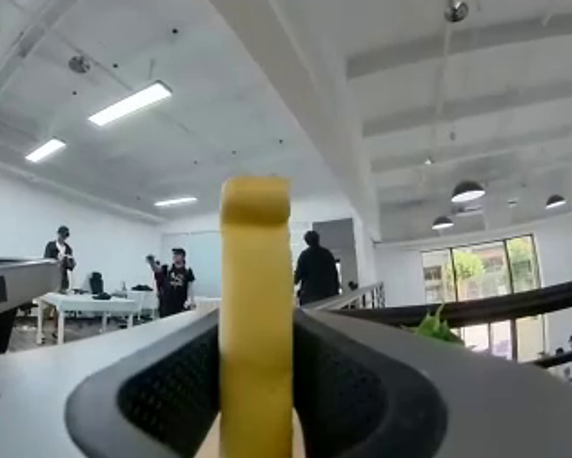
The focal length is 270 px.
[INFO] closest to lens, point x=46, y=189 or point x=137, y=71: point x=137, y=71
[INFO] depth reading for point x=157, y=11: 2.07 meters
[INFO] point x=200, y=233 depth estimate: 6.37 meters
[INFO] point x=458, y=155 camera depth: 5.14 meters
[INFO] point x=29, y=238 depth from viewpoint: 4.38 meters
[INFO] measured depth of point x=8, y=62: 2.03 meters
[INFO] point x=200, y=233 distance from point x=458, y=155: 5.94 meters
